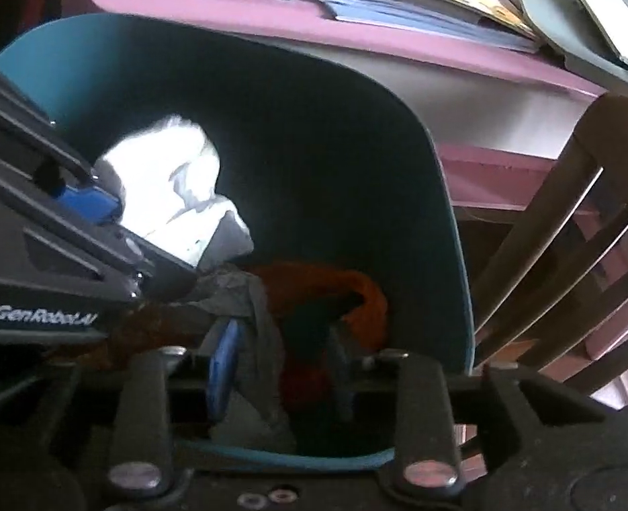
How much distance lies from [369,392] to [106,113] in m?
0.249

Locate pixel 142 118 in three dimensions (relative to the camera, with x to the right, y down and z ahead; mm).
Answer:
(-102, -81, 280)

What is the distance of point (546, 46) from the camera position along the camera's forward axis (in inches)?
15.22

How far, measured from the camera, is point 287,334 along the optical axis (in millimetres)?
261

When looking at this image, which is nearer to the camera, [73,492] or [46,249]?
[73,492]

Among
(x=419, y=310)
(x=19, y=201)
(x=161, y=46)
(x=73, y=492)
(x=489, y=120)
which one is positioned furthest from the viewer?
(x=489, y=120)

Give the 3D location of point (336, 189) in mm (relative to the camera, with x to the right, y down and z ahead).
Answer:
(13, -39, 292)

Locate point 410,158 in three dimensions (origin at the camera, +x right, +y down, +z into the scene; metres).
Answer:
(0.049, -0.049, 0.249)

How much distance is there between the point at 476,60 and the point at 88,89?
0.906 ft

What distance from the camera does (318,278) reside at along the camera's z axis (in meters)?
0.267

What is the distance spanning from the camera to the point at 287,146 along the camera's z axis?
293 mm

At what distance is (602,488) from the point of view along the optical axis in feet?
0.171

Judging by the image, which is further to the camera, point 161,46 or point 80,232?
point 161,46

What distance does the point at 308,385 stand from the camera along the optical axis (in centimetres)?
24.4

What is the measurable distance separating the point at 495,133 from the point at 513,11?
0.410 ft

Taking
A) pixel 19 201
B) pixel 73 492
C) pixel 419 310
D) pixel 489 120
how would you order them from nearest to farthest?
pixel 73 492 → pixel 19 201 → pixel 419 310 → pixel 489 120

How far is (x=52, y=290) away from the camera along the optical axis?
0.087 metres

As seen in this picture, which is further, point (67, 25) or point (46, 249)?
point (67, 25)

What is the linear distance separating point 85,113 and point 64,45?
48 mm

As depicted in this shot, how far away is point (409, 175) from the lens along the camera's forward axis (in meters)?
0.246

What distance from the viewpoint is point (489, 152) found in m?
0.438

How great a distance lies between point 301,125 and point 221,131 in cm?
4.8

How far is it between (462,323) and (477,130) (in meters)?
0.287
